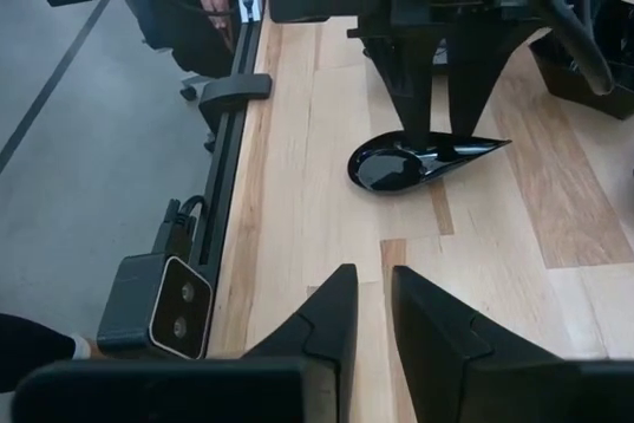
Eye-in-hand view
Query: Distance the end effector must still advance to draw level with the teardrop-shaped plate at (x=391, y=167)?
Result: The fingertips would draw level with the teardrop-shaped plate at (x=391, y=167) after a forward move of 0.150 m.
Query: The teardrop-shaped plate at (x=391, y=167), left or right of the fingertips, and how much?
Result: Compared with the fingertips, the teardrop-shaped plate at (x=391, y=167) sits off to the side by 0.024 m right.
